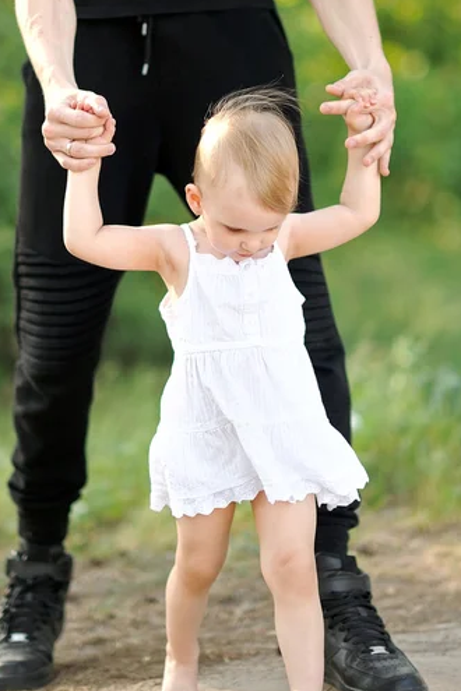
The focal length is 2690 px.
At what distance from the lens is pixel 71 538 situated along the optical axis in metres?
9.35

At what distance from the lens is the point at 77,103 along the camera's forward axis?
16.4ft

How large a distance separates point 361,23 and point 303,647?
4.85ft

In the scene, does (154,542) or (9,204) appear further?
(9,204)

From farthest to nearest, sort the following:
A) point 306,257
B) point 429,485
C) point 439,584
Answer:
point 429,485 → point 439,584 → point 306,257

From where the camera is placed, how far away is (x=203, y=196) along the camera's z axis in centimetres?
508

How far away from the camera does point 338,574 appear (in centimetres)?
599

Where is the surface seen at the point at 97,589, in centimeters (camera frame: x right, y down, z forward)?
(-41, 75, 826)

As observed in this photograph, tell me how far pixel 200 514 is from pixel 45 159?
1282 mm

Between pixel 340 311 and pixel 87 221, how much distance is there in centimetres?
1413

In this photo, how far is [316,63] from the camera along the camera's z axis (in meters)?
18.7

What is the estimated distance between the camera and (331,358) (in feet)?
20.0

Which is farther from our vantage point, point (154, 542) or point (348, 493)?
point (154, 542)

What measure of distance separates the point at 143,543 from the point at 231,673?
286 cm

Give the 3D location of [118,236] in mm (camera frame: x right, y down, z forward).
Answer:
(-212, -206, 5082)

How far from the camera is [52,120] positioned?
16.4 ft

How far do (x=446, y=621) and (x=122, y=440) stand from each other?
16.6ft

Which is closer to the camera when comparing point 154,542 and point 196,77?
point 196,77

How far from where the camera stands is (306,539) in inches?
203

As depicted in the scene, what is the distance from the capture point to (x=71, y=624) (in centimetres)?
755

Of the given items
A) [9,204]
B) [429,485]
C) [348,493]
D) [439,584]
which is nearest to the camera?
[348,493]

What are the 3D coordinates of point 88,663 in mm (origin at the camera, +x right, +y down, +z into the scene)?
(-355, 798, 6735)

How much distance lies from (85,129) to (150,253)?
328 millimetres
